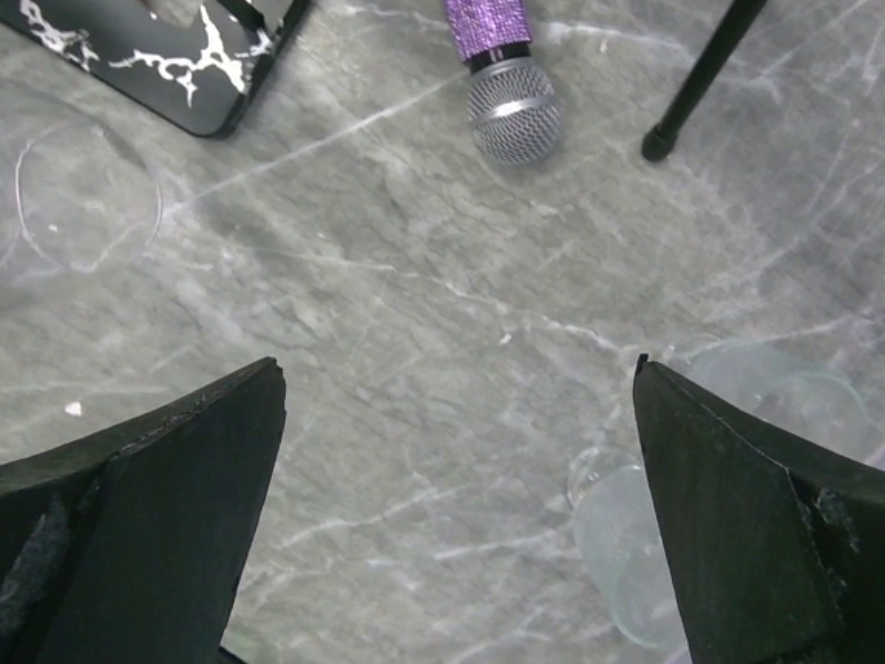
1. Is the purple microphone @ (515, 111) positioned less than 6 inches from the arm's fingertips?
no
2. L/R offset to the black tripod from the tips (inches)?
right by 4.5 inches
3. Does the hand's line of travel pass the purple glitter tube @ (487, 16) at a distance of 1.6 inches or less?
yes
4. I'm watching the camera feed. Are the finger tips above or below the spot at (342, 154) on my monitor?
below
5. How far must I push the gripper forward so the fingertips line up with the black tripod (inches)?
7.0 inches
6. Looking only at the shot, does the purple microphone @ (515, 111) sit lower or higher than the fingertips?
higher
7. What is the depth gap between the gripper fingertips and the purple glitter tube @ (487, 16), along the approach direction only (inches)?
9.1 inches
